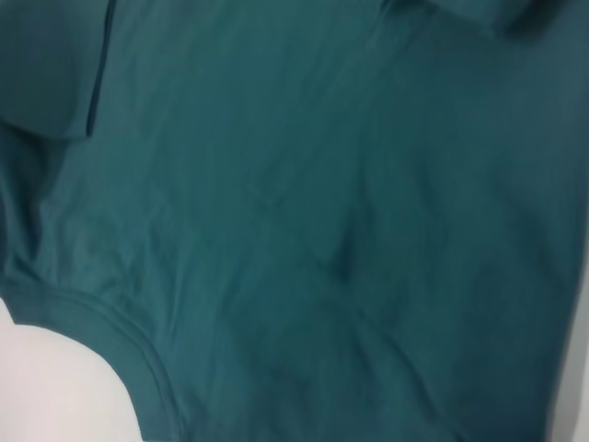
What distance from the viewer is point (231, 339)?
0.277 meters

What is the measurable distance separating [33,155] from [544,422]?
0.384m

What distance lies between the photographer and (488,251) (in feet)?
0.707

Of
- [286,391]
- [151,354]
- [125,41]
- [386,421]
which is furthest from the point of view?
[125,41]

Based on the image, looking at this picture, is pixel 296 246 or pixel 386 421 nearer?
pixel 386 421

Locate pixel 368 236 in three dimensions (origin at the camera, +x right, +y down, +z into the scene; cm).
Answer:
(3.0, 0.6, 24.6)

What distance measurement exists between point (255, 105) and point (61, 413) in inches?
8.75

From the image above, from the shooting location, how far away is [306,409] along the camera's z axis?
24.5 cm

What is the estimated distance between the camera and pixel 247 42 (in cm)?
32.6

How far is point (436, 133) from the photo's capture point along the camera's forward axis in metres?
0.239

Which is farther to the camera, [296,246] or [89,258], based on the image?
[89,258]

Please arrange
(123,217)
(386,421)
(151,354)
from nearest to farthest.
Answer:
(386,421) < (151,354) < (123,217)

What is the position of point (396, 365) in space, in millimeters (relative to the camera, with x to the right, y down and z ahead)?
(39, 57, 227)

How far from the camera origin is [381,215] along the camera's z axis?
24.5 centimetres

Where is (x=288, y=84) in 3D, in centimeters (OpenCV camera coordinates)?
(-0.6, -7.4, 29.8)

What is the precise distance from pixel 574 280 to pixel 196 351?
0.595 feet

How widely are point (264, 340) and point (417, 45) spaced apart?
0.154 m

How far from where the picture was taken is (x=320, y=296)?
253mm

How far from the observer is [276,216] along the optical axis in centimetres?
28.0

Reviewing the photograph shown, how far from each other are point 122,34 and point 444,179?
0.281 metres

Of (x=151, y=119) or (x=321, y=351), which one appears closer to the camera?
(x=321, y=351)

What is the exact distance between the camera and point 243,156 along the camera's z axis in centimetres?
30.4

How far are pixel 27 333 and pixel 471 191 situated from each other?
315mm
